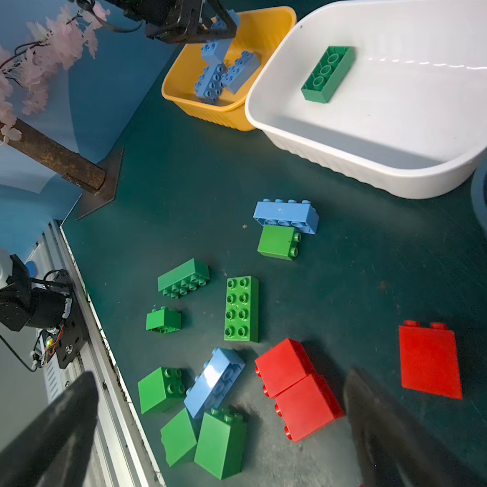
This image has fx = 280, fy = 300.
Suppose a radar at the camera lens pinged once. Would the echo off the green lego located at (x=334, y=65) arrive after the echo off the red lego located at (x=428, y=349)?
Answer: yes
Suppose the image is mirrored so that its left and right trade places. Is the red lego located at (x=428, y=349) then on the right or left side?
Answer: left
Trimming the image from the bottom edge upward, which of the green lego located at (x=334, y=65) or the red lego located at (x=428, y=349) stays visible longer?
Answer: the green lego
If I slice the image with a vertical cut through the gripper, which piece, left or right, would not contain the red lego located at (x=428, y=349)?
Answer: left
